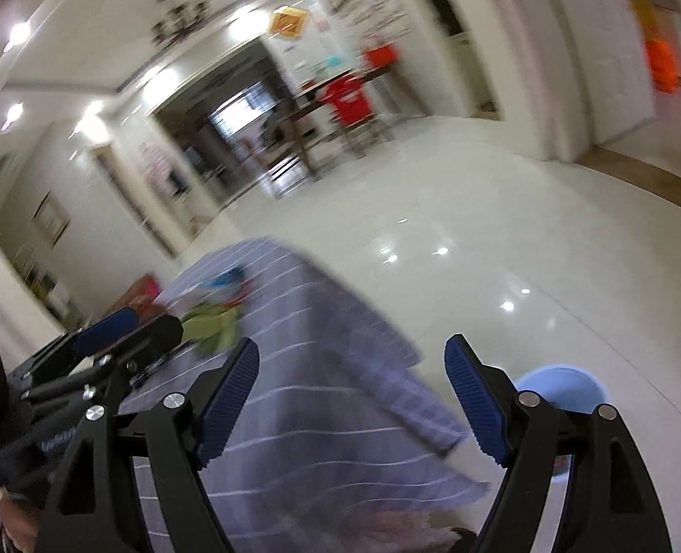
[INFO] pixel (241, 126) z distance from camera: 433.8 cm
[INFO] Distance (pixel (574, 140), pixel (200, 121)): 499.8 cm
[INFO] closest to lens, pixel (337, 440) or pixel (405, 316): pixel (337, 440)
